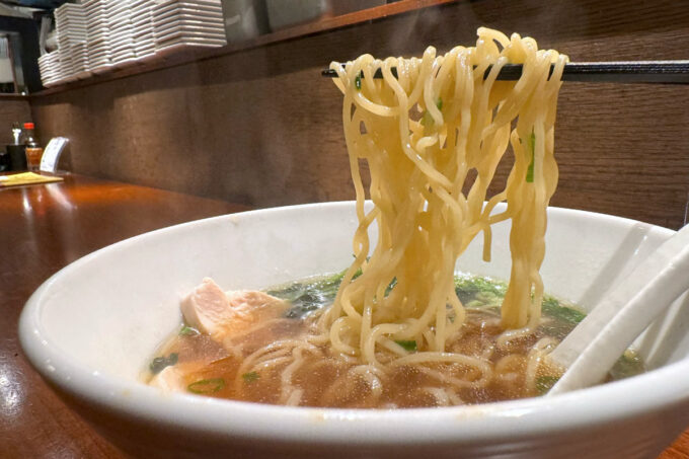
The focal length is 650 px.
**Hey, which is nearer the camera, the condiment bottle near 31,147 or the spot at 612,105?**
spot at 612,105

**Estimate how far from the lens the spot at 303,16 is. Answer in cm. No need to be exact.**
86

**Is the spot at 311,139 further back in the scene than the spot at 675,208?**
yes

